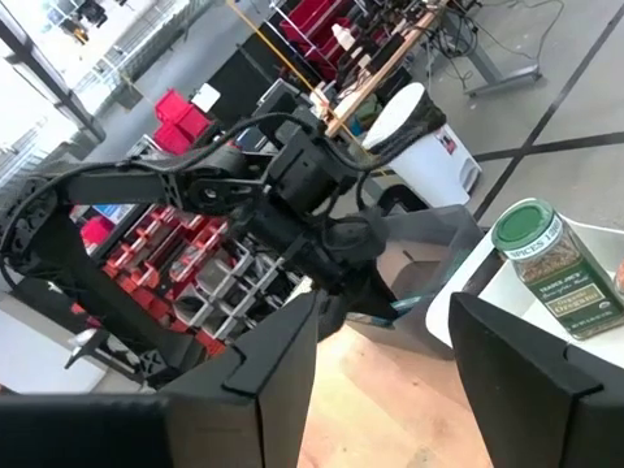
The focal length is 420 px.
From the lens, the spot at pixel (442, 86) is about 3.8 meters away.
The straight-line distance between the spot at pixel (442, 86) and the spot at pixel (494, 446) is 4.1 meters.
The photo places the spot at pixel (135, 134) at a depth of 4.5 meters.
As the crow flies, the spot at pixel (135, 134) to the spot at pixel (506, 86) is 3.6 meters.
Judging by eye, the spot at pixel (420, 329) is 0.4 meters from the camera.
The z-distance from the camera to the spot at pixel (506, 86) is 2.8 meters.
